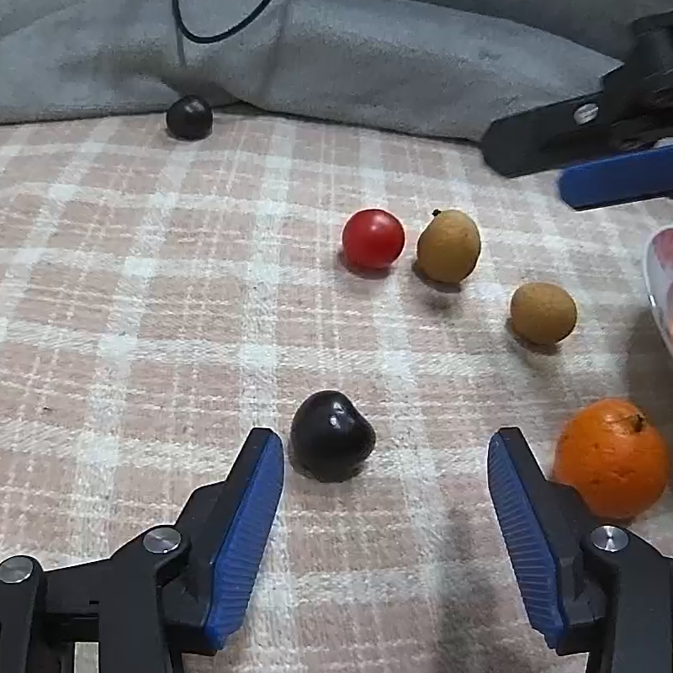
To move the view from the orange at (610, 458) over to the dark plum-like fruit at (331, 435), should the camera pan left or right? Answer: Left
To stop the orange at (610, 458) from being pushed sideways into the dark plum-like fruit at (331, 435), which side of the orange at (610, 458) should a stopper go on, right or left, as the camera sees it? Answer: Left
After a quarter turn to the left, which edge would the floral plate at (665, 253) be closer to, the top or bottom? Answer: Top
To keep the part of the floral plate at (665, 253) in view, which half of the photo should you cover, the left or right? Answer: Left
